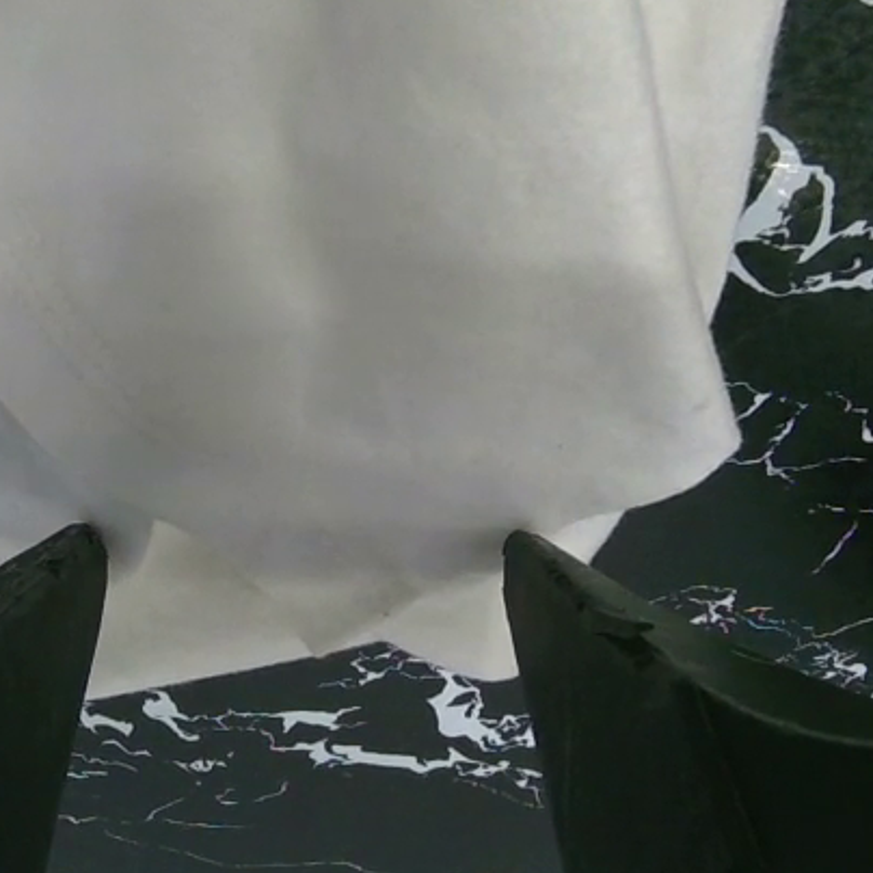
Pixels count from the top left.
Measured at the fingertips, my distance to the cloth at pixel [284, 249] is 5.6 cm.
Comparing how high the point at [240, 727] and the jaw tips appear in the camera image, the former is lower.
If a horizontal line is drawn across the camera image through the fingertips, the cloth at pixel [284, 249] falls above it.
